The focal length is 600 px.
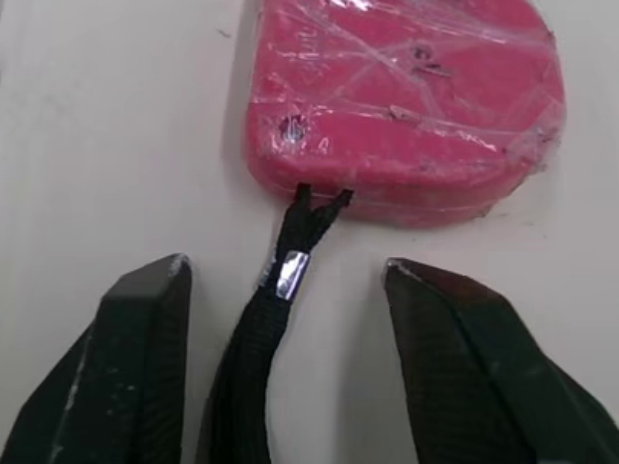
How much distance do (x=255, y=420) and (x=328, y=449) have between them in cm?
1.3

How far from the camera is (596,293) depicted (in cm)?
11.8

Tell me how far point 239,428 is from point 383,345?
3.0 cm

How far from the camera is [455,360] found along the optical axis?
0.082 meters

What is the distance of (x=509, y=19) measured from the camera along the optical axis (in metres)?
0.122

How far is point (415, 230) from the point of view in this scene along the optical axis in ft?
0.383

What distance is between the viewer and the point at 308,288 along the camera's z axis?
10.7cm

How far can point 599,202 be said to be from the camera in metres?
0.128

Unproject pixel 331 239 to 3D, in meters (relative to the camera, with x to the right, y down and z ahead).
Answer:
(0.004, 0.001, 0.112)

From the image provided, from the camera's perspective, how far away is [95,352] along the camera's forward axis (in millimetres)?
74

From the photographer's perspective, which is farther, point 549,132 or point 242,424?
point 549,132

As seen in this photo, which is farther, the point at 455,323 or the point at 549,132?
the point at 549,132

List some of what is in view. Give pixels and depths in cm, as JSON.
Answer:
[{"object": "pink tape measure", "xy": [405, 88], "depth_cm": 11.0}]

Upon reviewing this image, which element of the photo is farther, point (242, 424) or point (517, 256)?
point (517, 256)

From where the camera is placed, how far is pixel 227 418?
8.9cm

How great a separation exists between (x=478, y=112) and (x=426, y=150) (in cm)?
1.4

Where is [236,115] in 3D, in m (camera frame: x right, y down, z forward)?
(-0.015, -0.024, 0.121)
